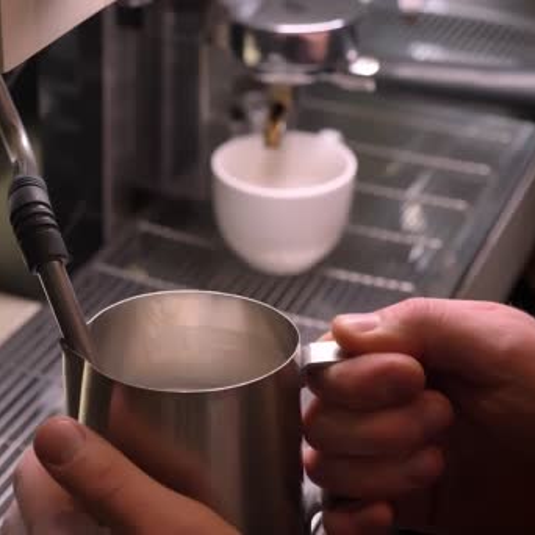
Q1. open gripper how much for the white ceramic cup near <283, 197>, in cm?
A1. 7.7

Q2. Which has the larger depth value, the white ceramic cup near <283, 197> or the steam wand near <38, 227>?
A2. white ceramic cup

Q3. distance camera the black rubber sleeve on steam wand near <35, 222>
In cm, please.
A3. 70.9

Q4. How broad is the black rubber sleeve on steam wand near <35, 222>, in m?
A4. 0.017

